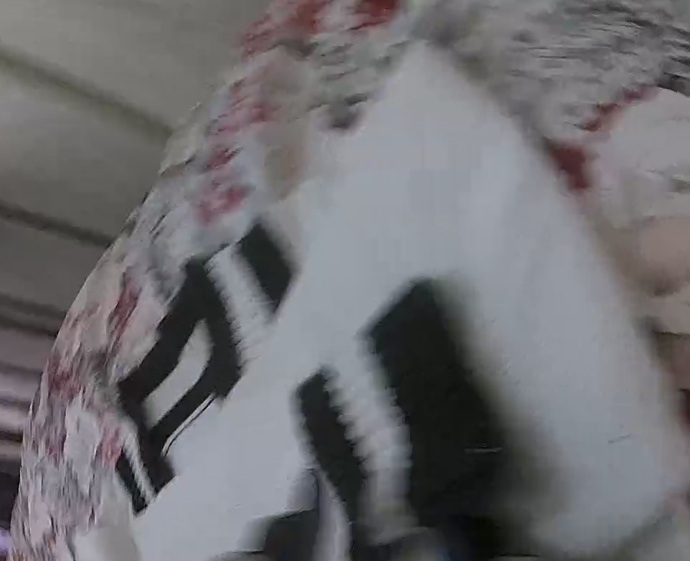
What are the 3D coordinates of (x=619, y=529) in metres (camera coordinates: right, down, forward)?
(0.056, 0.048, 0.066)

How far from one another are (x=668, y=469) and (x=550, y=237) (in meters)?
0.06

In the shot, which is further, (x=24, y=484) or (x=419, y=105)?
(x=24, y=484)

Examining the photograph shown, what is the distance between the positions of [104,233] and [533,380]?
90.1 cm

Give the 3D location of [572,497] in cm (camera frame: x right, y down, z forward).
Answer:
(4.8, 4.4, 7.5)

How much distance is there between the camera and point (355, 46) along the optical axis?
18.3 centimetres

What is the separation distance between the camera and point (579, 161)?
105 mm

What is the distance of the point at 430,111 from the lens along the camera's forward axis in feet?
0.48

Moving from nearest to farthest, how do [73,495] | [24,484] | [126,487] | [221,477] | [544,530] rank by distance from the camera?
1. [544,530]
2. [221,477]
3. [126,487]
4. [73,495]
5. [24,484]

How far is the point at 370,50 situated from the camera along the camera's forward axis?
0.18 meters

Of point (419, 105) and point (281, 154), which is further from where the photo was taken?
point (281, 154)

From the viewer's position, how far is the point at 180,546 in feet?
0.64

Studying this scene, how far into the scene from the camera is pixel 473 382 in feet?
0.33

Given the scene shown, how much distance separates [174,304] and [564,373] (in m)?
0.22

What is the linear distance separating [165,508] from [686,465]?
254 millimetres

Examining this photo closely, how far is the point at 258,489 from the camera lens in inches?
6.22

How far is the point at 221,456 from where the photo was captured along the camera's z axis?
0.18m
